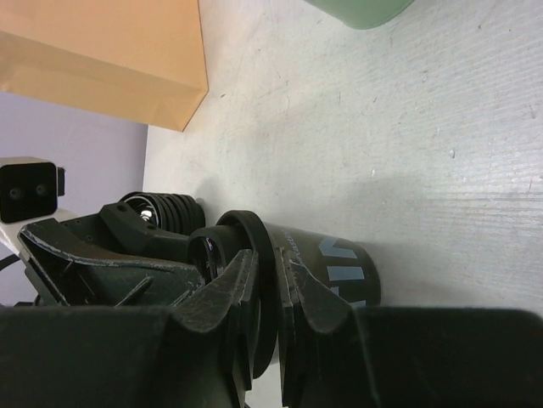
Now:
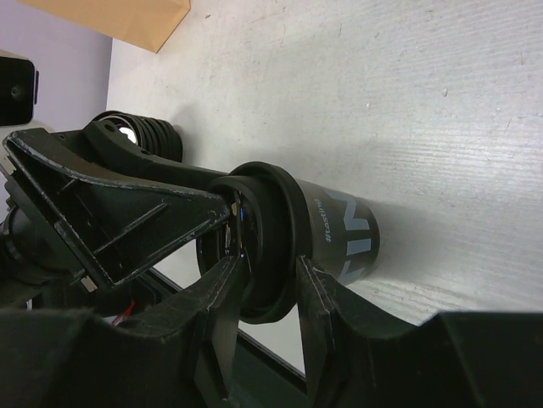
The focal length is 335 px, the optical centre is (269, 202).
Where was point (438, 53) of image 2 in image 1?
[439, 113]
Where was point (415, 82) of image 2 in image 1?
[419, 144]
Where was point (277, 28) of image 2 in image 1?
[282, 101]
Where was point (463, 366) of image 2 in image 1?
on the gripper
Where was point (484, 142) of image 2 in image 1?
[505, 207]
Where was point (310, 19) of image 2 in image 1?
[310, 90]
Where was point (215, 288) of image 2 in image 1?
on the gripper
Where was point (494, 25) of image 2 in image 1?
[494, 80]
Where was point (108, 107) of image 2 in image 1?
[144, 183]
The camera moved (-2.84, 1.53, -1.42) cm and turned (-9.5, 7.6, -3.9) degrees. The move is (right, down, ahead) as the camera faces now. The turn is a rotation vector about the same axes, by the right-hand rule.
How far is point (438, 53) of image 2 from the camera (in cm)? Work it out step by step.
In image 1: (439, 113)
Lens distortion: small
With the camera's turn undone = (439, 113) rotated by (9.5, -7.6, 3.9) degrees = (401, 68)
Disparity in x = 401 - 438 = -37 px
Pixels from centre = 401 - 269 = 132 px
Depth = (focal length * move right - pixels from centre * move ahead) / disparity = (335 * (-2.84) - 132 * (-1.42)) / (-37) = (-951.4 - (-187.44)) / (-37) = -763.96 / (-37) = 20.6 cm
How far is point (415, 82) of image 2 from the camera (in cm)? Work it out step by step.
In image 1: (419, 144)
Lens distortion: small
With the camera's turn undone = (419, 144) rotated by (9.5, -7.6, 3.9) degrees = (378, 98)
Disparity in x = 378 - 415 = -37 px
Pixels from centre = 378 - 269 = 109 px
Depth = (focal length * move right - pixels from centre * move ahead) / disparity = (335 * (-2.84) - 109 * (-1.42)) / (-37) = (-951.4 - (-154.78)) / (-37) = -796.62 / (-37) = 21.5 cm
